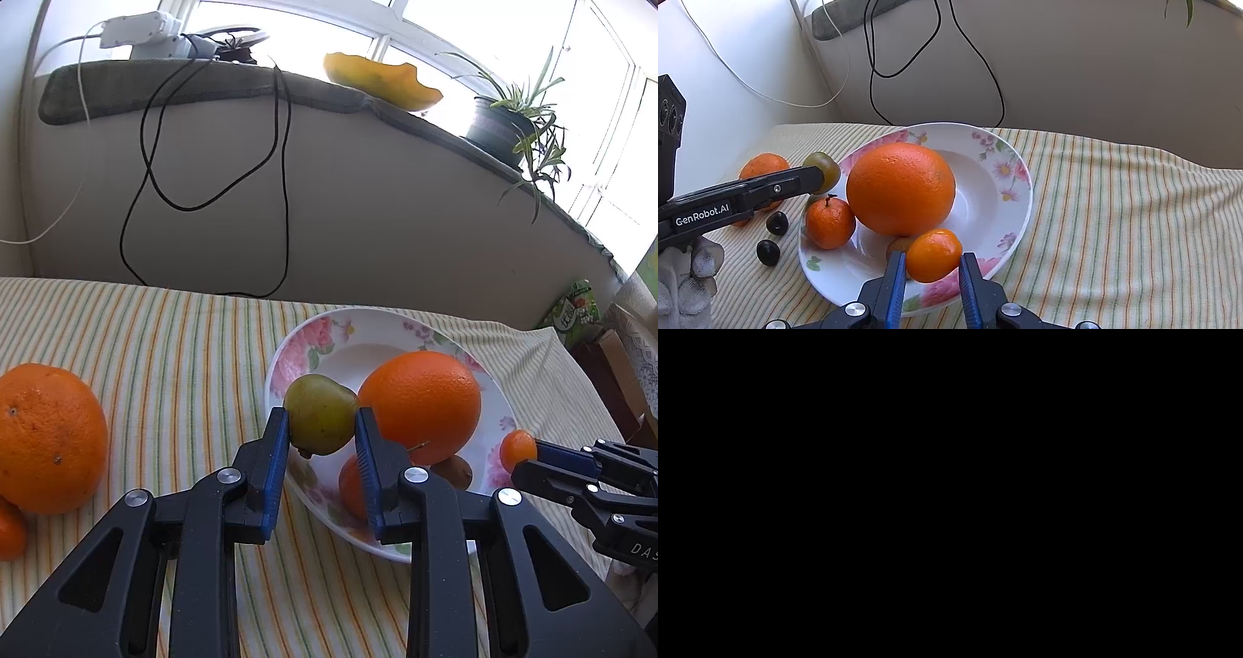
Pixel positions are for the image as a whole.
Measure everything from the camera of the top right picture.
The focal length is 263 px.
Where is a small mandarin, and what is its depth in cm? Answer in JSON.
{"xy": [934, 254], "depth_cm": 11.3}
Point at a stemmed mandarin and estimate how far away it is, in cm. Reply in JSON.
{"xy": [829, 223], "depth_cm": 16.2}
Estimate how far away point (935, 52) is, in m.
0.41
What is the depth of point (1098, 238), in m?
0.15
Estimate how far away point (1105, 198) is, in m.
0.17
